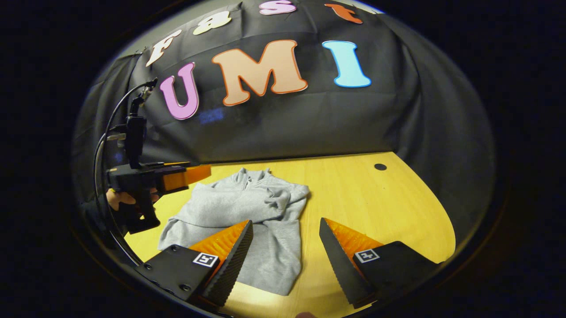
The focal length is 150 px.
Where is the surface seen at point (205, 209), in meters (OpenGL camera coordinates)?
(-0.245, -0.166, -0.374)

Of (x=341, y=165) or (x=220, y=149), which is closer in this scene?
(x=341, y=165)

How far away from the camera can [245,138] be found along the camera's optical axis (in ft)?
2.124

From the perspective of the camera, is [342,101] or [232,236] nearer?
[232,236]

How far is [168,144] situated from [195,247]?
922mm

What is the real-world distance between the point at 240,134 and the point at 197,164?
382 mm

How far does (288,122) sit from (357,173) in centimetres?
36.9

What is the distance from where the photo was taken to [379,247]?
64 millimetres

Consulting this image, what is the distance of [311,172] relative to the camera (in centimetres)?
53.7

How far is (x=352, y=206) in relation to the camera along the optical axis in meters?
0.338

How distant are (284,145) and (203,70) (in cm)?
59.4

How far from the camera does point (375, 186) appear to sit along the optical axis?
380mm

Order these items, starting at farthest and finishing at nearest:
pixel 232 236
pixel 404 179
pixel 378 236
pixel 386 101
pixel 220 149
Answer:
1. pixel 220 149
2. pixel 386 101
3. pixel 404 179
4. pixel 378 236
5. pixel 232 236

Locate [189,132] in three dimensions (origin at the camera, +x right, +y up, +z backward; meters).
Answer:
(-0.516, 0.188, -0.639)

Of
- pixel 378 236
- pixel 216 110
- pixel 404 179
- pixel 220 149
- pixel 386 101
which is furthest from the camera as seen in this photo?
pixel 220 149

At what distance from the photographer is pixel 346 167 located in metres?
0.522

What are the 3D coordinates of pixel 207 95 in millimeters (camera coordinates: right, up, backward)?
(-358, 360, -528)

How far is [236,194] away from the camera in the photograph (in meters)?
0.419

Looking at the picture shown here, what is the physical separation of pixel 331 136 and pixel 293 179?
27.0 centimetres

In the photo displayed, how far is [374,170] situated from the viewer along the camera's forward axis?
1.497 feet

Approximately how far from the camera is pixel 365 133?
0.547 meters

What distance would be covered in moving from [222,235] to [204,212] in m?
0.337

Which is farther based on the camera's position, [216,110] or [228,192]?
[216,110]
